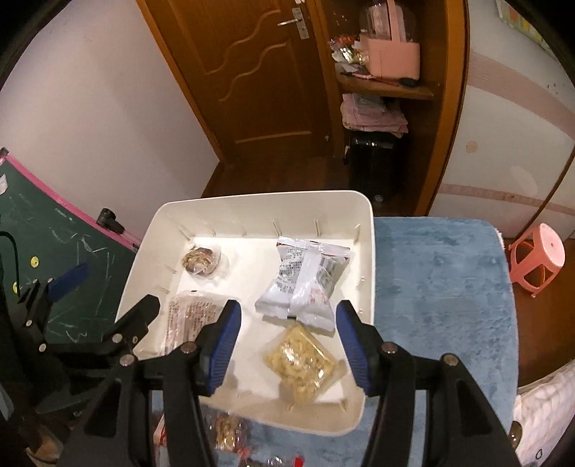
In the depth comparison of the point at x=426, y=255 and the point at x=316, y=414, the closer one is the point at x=316, y=414.
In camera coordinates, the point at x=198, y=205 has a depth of 29.7 cm.
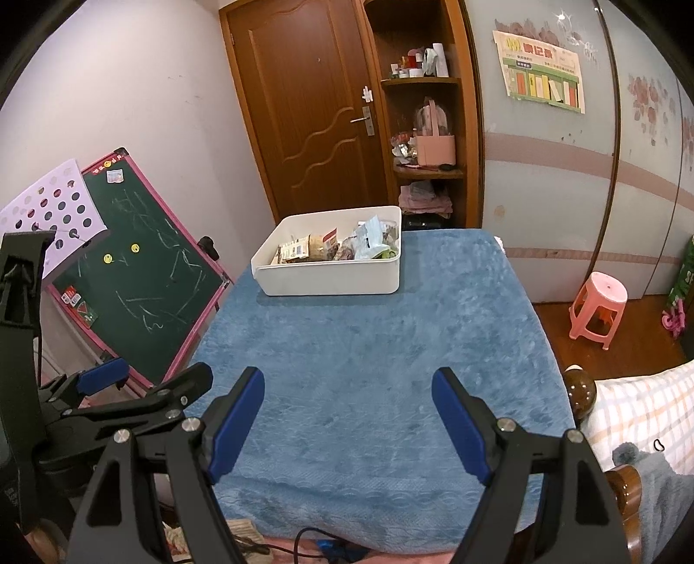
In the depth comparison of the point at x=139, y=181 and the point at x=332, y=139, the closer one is the point at x=139, y=181.
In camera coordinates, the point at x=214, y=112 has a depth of 109.0 cm.
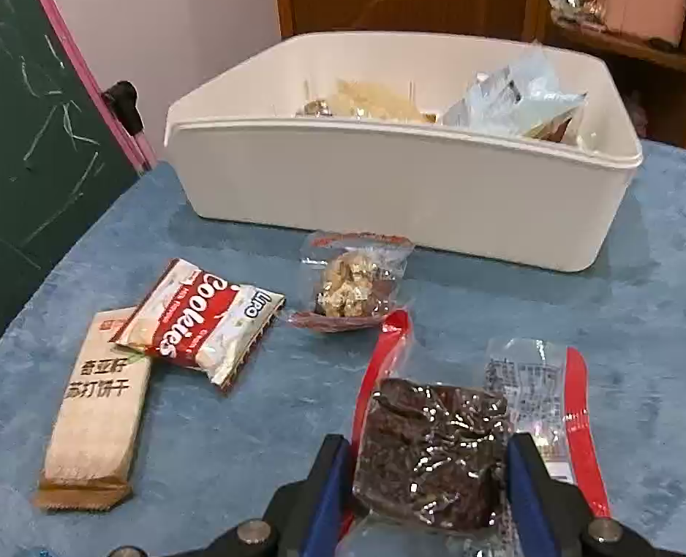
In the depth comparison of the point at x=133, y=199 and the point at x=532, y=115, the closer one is the point at x=532, y=115.
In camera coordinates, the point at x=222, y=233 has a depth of 31.8 cm.
